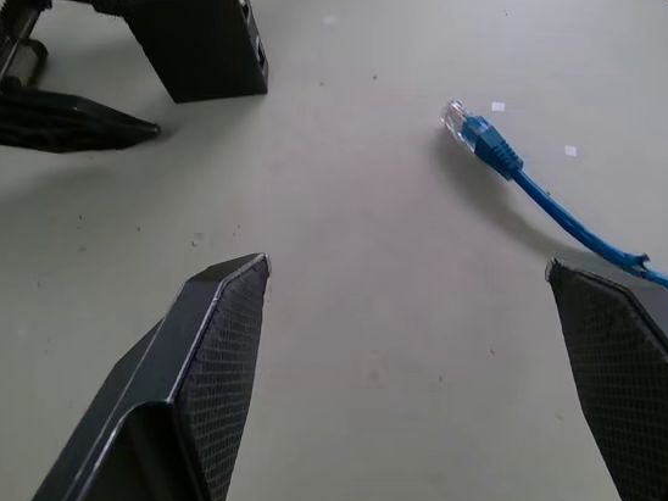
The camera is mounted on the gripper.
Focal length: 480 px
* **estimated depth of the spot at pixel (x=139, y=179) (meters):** 0.211
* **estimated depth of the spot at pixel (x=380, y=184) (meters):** 0.199
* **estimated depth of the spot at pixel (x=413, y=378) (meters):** 0.157
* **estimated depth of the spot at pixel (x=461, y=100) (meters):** 0.215
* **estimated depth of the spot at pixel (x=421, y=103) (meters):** 0.217
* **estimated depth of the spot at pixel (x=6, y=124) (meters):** 0.199
